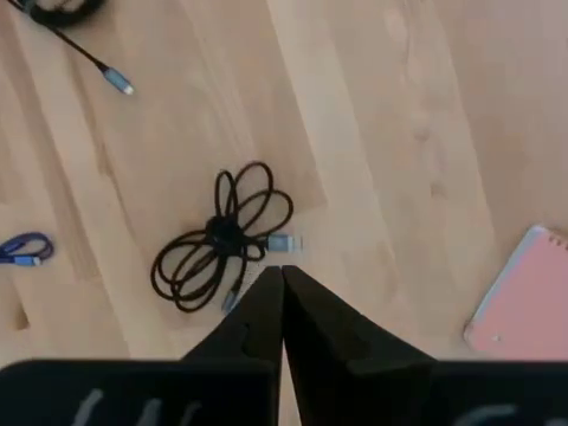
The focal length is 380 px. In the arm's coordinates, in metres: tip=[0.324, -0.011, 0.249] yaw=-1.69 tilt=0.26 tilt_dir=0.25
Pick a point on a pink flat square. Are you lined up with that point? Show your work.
Pink flat square: at (541, 295)
Going straight down, the gripper lands at: (279, 202)
Gap right in the image ≈ 0.238 m
Gap up in the image ≈ -0.081 m
Image right, in the arm's axes = (cos(yaw), sin(yaw)) = (cos(-1.69), sin(-1.69)) = (-0.119, -0.993)
Image up, in the arm's axes = (-sin(yaw), cos(yaw)) = (0.993, -0.119)
Move = gap right × image right + gap up × image up = 0.238 × (-0.119, -0.993) + (-0.081) × (0.993, -0.119) = (-0.109, -0.227) m
Target = tip + move = (0.324, -0.011) + (-0.109, -0.227) = (0.215, -0.238) m
Length of the move = √((-0.109)² + (-0.227)²) = 0.252 m
Lined up (within 0.02 m)? 0.252 ≥ 0.02, so no
